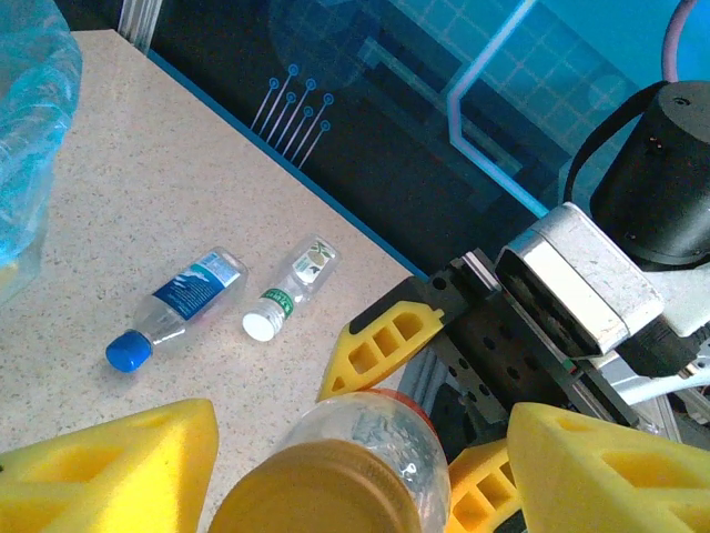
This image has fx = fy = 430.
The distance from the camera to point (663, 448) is 6.9 cm.
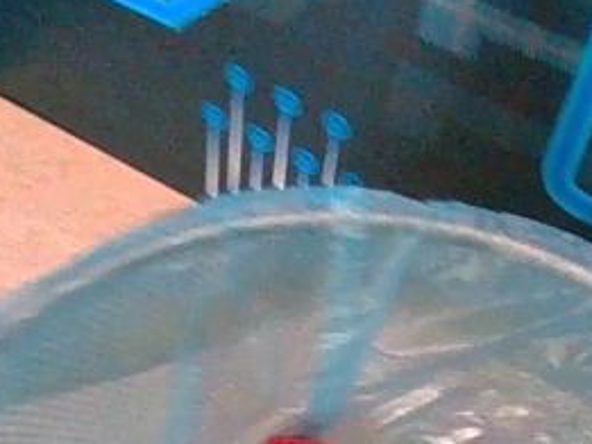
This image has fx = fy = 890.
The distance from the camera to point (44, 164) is 69.4 cm.
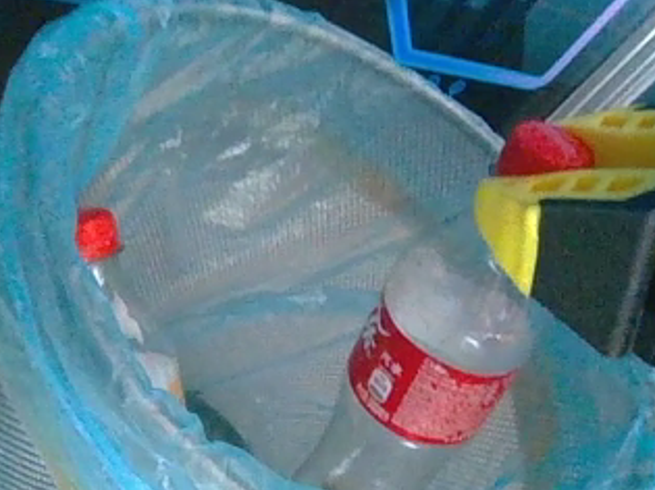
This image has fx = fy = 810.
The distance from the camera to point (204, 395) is 52.7 cm.
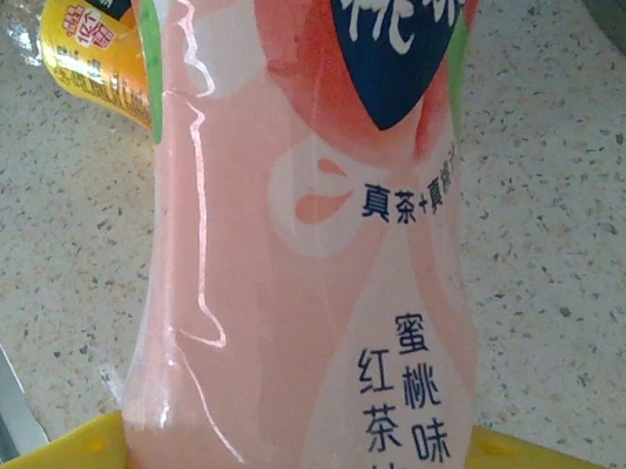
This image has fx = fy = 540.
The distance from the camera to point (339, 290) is 7.5 cm.
